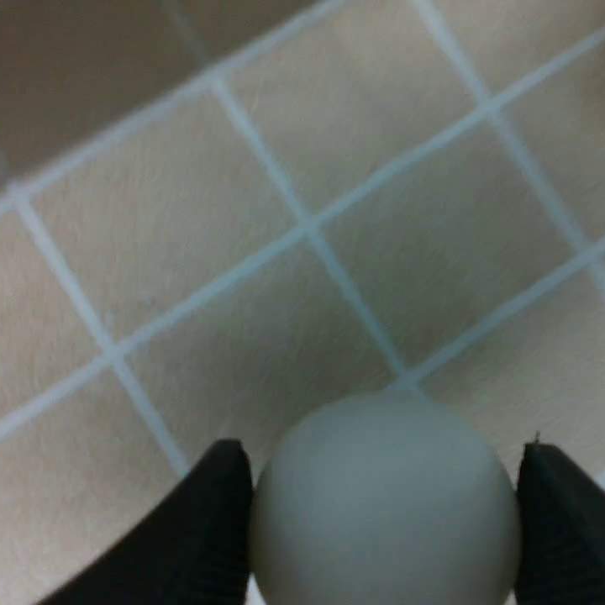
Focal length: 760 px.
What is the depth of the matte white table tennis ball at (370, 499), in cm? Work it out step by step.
True size ≈ 3.7 cm
Edges: (255, 499), (515, 499)
Apparent size = 515 - 255 = 260 px
Distance = focal length · true size / apparent size = 760 · 3.7 / 260 = 10.8 cm
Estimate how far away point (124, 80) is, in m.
0.17
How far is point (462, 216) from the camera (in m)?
0.17
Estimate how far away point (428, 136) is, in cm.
16.9
